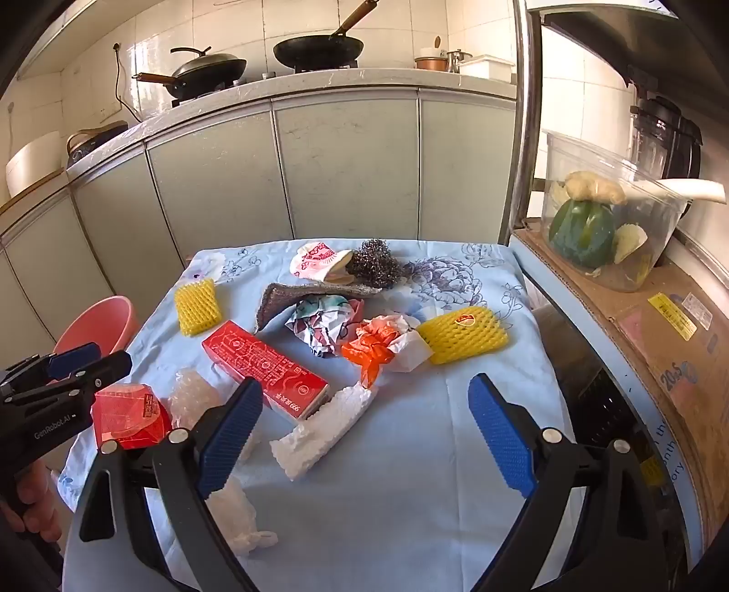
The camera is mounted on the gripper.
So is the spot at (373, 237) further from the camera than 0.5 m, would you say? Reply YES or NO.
YES
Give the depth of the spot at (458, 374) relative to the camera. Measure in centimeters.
Around 23.6 cm
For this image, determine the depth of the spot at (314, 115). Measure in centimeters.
Around 60.6 cm
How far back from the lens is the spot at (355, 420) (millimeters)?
Around 205 mm
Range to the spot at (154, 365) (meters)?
Around 0.250 m
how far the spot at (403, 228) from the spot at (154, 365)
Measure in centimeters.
Around 78.4 cm
